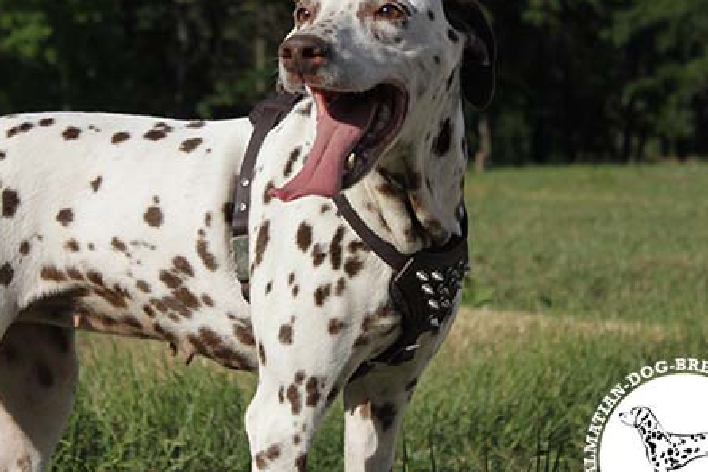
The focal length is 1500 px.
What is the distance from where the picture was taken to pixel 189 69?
51500 millimetres

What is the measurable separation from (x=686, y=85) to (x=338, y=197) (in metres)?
54.7

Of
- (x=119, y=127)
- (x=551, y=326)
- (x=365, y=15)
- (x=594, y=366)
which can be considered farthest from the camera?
(x=551, y=326)

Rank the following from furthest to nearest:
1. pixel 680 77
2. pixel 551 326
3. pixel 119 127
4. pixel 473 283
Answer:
1. pixel 680 77
2. pixel 473 283
3. pixel 551 326
4. pixel 119 127

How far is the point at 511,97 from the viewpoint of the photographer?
188ft

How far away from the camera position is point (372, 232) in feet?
13.4

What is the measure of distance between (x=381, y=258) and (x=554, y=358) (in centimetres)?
411

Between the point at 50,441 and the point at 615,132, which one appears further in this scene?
the point at 615,132

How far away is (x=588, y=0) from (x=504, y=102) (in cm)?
500

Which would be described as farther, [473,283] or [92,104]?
[92,104]

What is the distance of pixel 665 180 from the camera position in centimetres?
3813

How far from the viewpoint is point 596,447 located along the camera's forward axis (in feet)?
20.5

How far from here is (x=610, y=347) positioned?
332 inches

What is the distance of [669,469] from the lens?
17.7 feet

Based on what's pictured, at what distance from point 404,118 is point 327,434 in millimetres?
2907

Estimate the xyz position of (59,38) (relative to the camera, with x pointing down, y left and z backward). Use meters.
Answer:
(-5.34, 7.99, -40.49)

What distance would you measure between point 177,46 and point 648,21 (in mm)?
17830

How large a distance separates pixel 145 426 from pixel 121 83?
39957 mm

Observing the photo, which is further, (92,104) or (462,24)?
(92,104)

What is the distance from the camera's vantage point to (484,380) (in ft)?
24.6

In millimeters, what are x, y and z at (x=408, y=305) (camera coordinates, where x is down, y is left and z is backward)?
(189, -148, -4074)

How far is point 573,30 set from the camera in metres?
58.3

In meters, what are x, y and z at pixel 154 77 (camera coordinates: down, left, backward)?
(-5.31, 6.67, -50.03)
